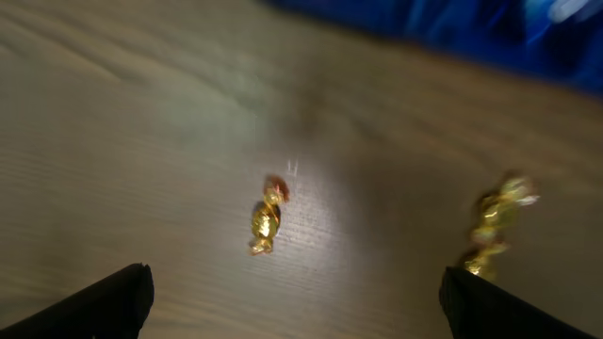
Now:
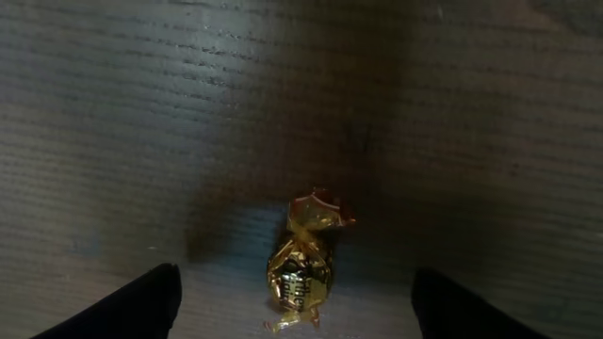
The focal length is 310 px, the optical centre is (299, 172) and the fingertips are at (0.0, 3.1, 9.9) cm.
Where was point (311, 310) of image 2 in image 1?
[271, 238]
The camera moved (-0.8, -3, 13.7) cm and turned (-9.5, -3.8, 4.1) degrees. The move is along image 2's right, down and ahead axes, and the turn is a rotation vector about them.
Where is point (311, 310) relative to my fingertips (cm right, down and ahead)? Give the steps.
In image 1: (271, 238)
Lens distortion: small
With the camera's turn undone = (271, 238) rotated by (9.5, 3.8, -4.1) degrees = (295, 187)
Parallax in y = 187 − 310 = -123 px
Pixels from centre = 187 − 172 = 15 px
Depth = (focal length × move down − pixels from centre × move ahead) ÷ parallax = (310 × (-3) − 15 × 13.7) ÷ (-123) = (-930 − 205.5) ÷ (-123) = -1135.5 ÷ (-123) = 9.2 cm
Right of the camera = (x − centre x) × depth ÷ focal length = (311 − 299) × 9.2 ÷ 310 = 0.4 cm
Down from the camera = (y − centre y) × depth ÷ focal length = (310 − 172) × 9.2 ÷ 310 = 4.1 cm
Offset = (right, down, depth) − fingertips = (0.4, 4.1, 9.2) − (0.0, 3.1, 9.9) = (0.4, 1.0, -0.7) cm
Is that point where the fingertips would close? yes
